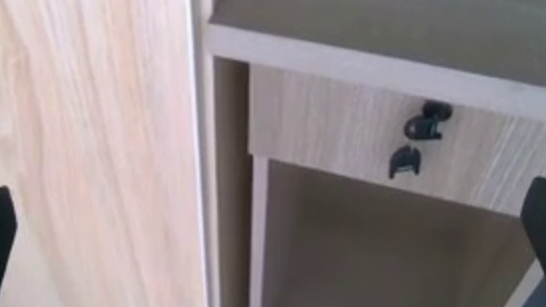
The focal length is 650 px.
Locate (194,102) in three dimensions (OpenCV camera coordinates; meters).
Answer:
(-0.063, -0.040, 0.541)

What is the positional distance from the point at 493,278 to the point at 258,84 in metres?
0.41

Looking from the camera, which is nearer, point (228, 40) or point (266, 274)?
point (228, 40)

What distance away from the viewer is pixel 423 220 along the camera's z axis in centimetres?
108.5

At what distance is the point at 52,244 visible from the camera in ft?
2.47

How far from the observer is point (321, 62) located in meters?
0.49

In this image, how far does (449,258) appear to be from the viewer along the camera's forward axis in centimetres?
104.1

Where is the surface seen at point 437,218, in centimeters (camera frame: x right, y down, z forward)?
(26.0, 10.6, 109.0)

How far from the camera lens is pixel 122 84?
545mm

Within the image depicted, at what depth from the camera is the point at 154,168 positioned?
612 mm

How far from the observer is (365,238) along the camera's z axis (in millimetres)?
1055

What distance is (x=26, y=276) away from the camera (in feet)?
2.71

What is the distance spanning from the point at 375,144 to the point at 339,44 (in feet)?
0.34

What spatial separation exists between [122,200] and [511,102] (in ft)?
1.21

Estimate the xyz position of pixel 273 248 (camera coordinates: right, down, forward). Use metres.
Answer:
(0.001, 0.113, 0.786)

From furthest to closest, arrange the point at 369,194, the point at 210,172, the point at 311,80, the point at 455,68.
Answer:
the point at 369,194 > the point at 210,172 > the point at 311,80 > the point at 455,68

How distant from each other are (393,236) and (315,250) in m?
0.13

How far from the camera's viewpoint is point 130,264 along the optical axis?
2.433 ft

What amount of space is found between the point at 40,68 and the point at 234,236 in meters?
0.29

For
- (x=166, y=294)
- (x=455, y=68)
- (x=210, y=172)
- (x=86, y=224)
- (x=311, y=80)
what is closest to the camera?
(x=455, y=68)

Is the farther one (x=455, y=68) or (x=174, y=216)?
(x=174, y=216)

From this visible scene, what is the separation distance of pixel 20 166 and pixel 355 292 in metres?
0.54

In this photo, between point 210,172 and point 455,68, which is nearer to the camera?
point 455,68
